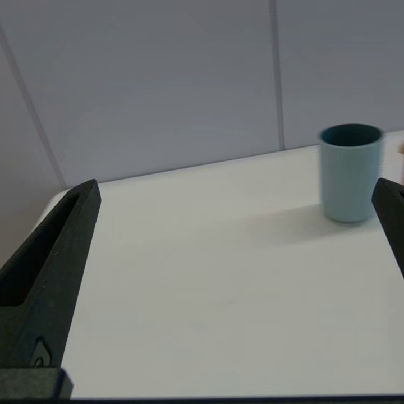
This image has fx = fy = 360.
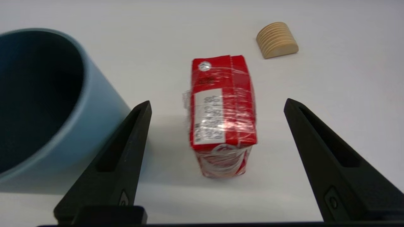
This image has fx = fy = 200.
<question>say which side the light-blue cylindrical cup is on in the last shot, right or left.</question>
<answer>Left</answer>
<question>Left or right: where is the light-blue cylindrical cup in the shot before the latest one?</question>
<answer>Right</answer>
